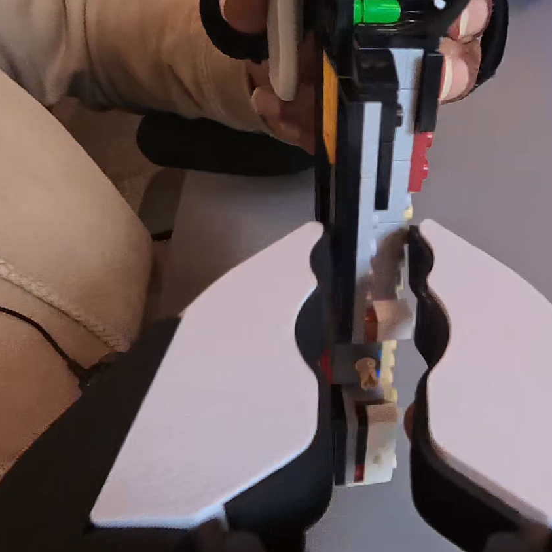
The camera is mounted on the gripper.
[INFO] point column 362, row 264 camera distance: 124 mm.
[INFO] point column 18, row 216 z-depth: 256 mm.
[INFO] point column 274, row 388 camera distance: 82 mm.
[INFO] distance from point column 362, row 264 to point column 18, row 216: 187 mm.
